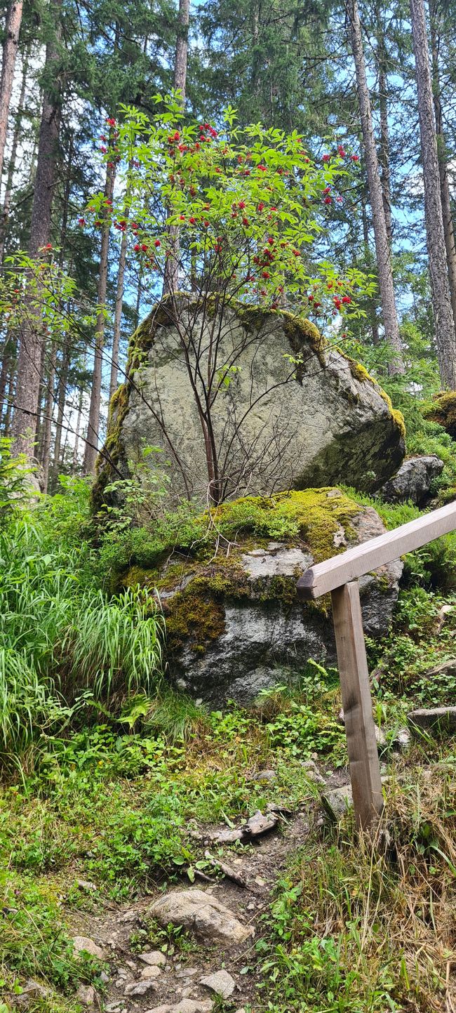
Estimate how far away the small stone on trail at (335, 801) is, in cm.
266.2
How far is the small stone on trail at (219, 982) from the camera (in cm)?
221.7
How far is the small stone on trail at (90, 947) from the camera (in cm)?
239.3
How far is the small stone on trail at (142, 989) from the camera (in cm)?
225.8
